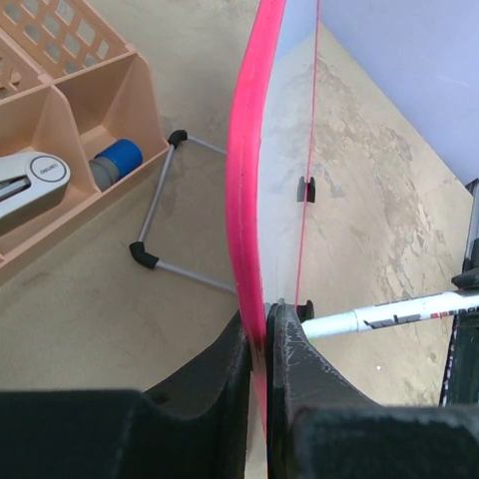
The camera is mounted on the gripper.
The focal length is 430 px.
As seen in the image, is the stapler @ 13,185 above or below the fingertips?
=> above
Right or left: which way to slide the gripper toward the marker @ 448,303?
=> right
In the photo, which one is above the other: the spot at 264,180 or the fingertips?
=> the spot at 264,180
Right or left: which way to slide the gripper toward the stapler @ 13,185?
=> left
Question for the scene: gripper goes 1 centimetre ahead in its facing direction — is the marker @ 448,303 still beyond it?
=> yes
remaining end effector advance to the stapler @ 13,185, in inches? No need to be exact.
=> 5 inches
